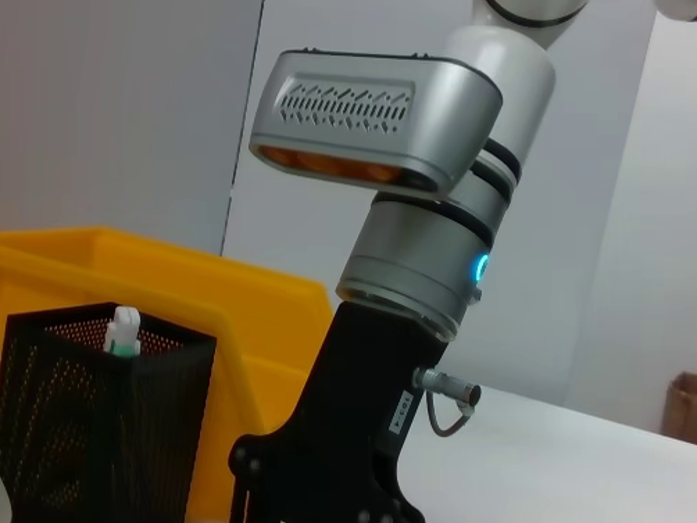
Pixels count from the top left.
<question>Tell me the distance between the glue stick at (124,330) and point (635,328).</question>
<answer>264.6 cm</answer>
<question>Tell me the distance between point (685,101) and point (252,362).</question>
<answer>242.2 cm</answer>
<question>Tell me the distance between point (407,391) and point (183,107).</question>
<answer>55.3 cm</answer>
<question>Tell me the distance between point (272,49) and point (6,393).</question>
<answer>61.4 cm</answer>
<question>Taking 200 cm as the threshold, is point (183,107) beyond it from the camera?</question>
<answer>No</answer>
